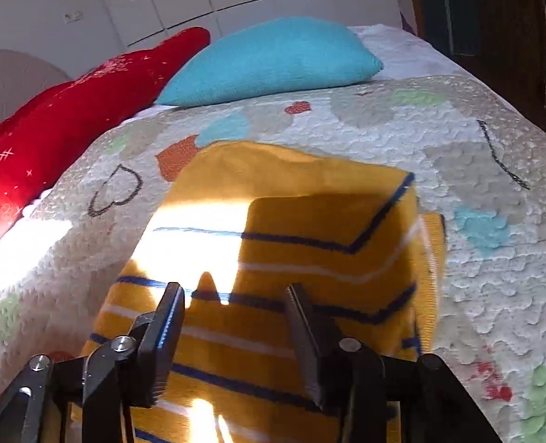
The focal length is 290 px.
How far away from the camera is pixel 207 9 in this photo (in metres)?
1.59

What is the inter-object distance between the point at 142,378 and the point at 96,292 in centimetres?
23.9

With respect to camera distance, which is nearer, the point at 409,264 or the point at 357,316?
the point at 357,316

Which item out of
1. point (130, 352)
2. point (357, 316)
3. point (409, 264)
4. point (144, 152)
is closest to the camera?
point (130, 352)

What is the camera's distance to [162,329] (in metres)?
0.08

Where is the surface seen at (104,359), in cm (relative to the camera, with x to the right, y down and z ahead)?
(-4.5, 3.9, 6.2)

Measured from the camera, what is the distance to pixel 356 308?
13.4cm

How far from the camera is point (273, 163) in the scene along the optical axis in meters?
0.23

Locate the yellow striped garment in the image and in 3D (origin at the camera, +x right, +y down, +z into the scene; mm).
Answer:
(285, 266), at (7, 24, 152)

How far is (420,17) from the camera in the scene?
6.122ft

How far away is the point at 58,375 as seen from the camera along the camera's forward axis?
0.186 feet

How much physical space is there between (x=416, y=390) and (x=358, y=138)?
12.37 inches

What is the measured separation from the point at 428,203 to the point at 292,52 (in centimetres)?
35.1

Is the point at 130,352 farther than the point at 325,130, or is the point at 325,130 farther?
the point at 325,130

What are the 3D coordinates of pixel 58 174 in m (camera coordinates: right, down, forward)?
(-0.491, -0.109, 0.517)

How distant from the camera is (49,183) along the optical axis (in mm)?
500

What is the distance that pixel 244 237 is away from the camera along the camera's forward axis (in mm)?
170

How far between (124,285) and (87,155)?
1.786 feet
